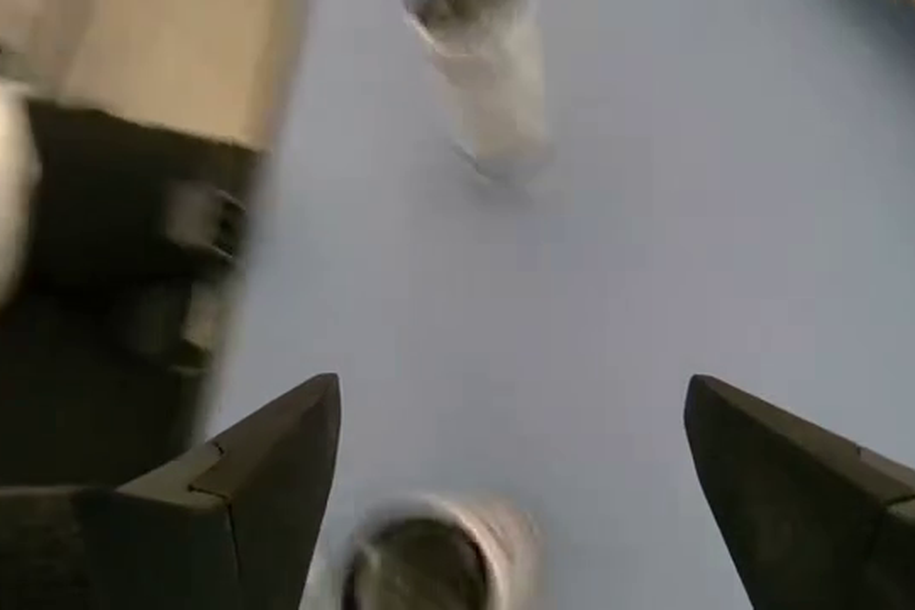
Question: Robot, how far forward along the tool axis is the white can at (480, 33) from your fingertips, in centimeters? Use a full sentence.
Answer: Measured along the approach axis, the fingertips are short of the white can at (480, 33) by 18.0cm.

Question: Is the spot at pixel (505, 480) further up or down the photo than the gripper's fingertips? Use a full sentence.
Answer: The spot at pixel (505, 480) is further down in the photo.

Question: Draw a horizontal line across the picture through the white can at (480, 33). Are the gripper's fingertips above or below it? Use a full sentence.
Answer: The gripper's fingertips appear below the white can at (480, 33) in the picture.

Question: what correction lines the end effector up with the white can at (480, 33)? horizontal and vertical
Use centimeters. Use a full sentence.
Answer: Lining up the fingers on the white can at (480, 33) means moving them 0.7cm to the left and 8.5cm up.

